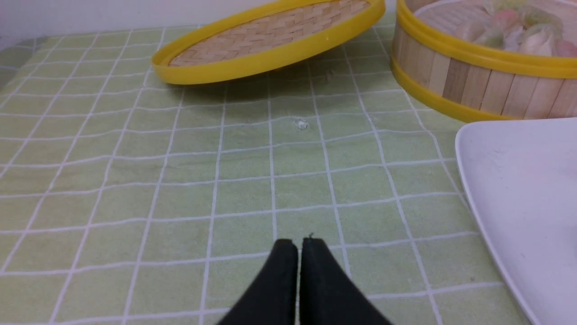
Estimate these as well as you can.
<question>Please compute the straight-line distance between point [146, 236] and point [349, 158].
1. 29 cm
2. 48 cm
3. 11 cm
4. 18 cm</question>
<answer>4</answer>
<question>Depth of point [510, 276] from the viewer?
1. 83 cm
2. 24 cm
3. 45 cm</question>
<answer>2</answer>
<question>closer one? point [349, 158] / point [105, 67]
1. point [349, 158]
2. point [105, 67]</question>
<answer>1</answer>
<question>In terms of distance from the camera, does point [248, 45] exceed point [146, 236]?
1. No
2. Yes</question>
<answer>2</answer>
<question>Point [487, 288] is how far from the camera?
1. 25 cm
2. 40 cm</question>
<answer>1</answer>
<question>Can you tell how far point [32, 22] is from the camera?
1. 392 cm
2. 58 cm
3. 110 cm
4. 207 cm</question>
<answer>2</answer>
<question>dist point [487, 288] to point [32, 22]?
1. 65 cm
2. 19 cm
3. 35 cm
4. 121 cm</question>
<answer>1</answer>
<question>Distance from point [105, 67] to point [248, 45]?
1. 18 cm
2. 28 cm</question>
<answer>1</answer>
